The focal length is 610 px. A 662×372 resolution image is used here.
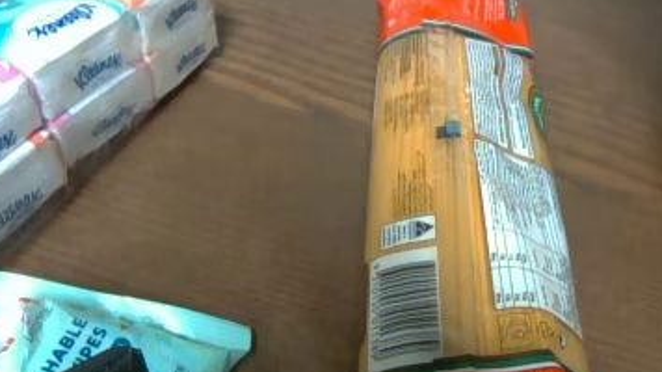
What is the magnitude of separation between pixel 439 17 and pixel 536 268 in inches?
6.11

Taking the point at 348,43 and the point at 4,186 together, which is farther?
the point at 348,43

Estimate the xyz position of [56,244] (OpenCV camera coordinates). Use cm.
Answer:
(-10.3, 2.2, 25.4)

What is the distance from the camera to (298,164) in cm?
28.6

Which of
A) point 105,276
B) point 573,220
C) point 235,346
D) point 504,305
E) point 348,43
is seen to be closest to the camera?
point 504,305

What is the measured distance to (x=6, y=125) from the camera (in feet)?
0.754

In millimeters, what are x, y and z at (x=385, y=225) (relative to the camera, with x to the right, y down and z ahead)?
(22, 16, 237)

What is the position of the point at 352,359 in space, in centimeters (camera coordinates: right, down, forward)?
(0.9, 6.4, 22.4)

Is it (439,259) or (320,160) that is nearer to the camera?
(439,259)

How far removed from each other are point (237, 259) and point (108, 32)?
0.103 m

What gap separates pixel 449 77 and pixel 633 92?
13.9cm

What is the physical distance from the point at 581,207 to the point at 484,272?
9.8 cm

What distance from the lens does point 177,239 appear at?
0.257 meters

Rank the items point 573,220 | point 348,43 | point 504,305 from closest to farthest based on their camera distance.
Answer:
1. point 504,305
2. point 573,220
3. point 348,43

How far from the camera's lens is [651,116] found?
1.061 feet

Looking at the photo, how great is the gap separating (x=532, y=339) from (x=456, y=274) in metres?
0.034

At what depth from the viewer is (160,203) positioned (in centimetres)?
26.9

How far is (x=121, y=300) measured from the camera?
212mm

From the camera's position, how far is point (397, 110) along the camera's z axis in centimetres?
27.5

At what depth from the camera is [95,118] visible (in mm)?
266

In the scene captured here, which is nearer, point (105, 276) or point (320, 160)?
point (105, 276)

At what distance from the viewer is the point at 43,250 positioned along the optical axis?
0.252m

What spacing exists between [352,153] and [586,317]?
130 mm
